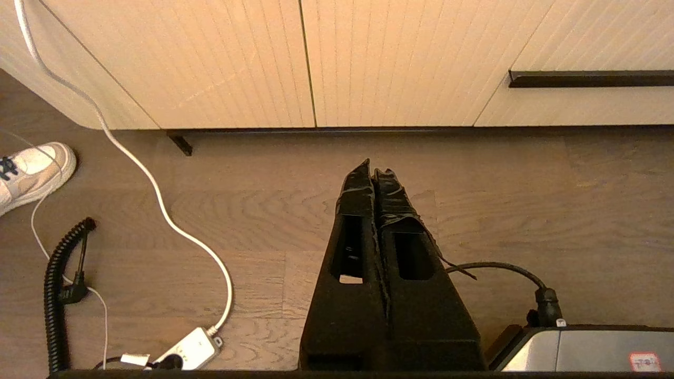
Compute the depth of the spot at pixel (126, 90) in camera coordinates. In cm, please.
58.5 cm
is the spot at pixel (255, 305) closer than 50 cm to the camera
Nope
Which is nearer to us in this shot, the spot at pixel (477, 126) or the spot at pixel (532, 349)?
The spot at pixel (532, 349)
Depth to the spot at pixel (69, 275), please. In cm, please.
77.0 cm
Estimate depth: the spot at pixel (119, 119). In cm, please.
67.2 cm
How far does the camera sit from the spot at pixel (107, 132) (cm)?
63.3 cm
